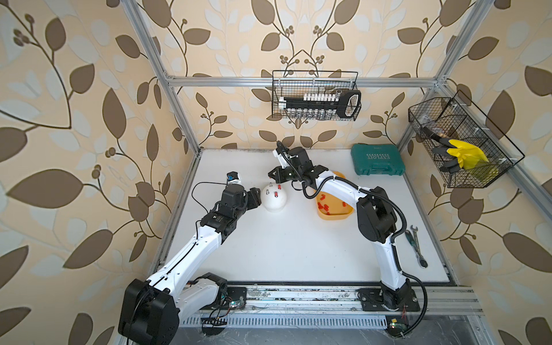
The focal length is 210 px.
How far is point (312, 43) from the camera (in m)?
0.834
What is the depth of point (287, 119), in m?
1.117
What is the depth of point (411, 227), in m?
0.927
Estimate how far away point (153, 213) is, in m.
0.882
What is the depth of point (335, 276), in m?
0.833
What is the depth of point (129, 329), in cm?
40.3
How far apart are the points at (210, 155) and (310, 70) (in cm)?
71.0
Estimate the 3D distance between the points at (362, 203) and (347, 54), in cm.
65.0
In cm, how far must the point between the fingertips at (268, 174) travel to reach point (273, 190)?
7.9
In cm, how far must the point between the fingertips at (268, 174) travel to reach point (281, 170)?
10.7
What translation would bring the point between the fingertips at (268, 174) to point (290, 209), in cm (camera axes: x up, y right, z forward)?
-16.5, 9.6, 6.2
